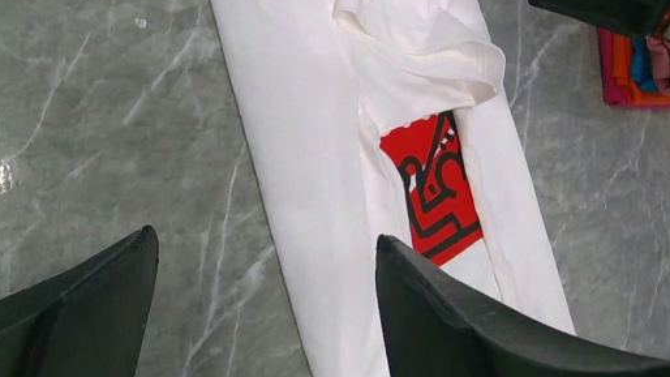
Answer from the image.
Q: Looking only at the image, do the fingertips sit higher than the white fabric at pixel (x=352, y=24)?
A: No.
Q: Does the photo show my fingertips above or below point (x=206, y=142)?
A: In the photo, the fingertips are below point (x=206, y=142).
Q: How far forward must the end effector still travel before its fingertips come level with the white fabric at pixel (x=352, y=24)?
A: 26.9 centimeters in the pointing direction.
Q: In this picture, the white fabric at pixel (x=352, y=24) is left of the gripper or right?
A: Should be right.
